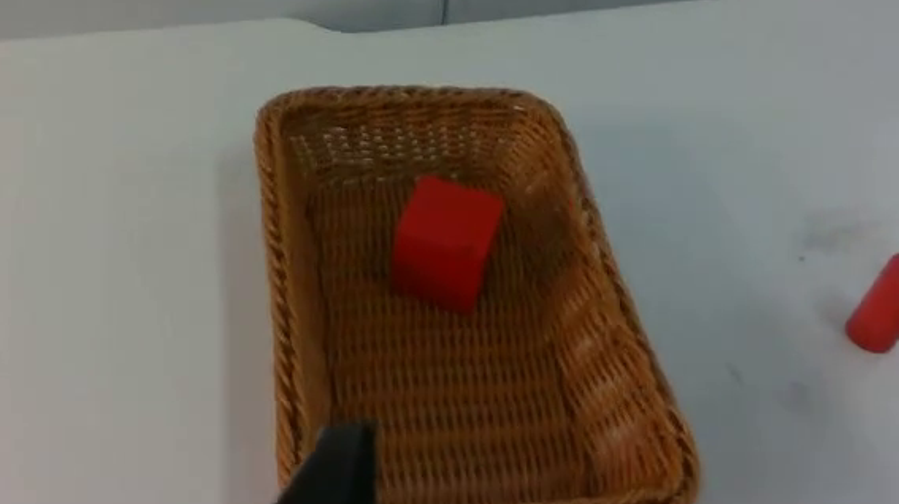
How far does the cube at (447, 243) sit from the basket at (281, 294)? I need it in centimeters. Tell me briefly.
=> Looks like 9.1 centimetres.
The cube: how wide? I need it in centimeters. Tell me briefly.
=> It's about 5.1 centimetres across.
